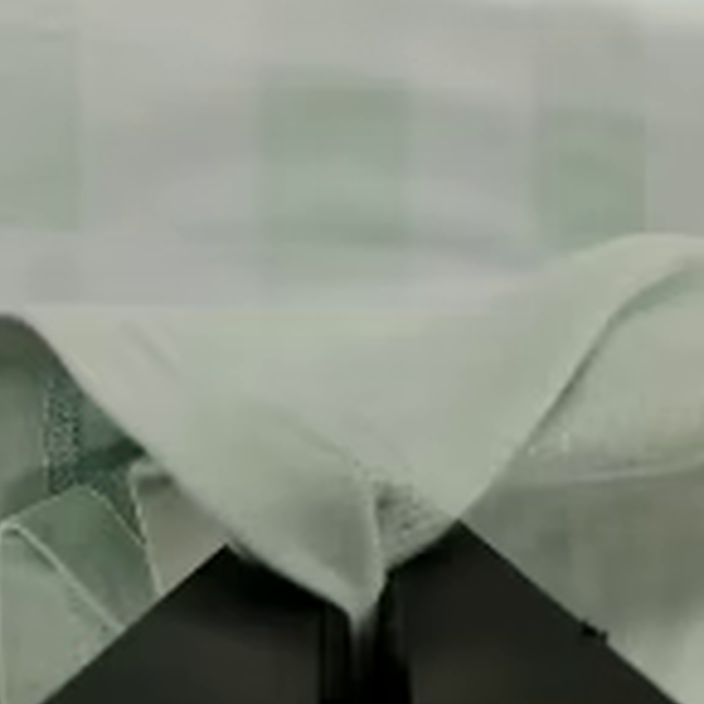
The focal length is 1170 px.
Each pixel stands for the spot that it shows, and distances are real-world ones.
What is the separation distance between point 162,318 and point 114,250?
0.056 ft

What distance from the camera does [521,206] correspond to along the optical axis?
0.29 metres

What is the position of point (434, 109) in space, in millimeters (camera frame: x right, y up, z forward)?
(20, 59, 281)

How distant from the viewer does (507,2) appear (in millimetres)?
295

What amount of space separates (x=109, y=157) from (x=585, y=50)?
5.42 inches

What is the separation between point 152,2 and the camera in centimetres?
24.5

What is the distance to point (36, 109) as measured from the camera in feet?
0.76

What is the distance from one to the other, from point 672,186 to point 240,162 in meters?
0.13

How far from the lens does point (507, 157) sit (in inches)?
11.50

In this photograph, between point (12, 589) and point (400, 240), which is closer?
point (12, 589)

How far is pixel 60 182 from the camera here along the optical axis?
233 millimetres

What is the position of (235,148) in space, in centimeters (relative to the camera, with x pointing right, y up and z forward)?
(-2.5, 4.4, 25.3)

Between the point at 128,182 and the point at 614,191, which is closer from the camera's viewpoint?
the point at 128,182

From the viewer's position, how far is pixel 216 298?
249 millimetres

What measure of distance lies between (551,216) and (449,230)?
3.3 cm

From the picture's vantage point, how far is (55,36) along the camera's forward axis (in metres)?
0.23

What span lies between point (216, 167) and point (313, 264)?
3.1 centimetres

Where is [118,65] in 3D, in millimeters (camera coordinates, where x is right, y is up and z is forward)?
(-48, 59, 240)

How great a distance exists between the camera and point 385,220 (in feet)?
0.89

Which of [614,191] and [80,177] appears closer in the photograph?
[80,177]

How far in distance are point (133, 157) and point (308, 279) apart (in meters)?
0.05
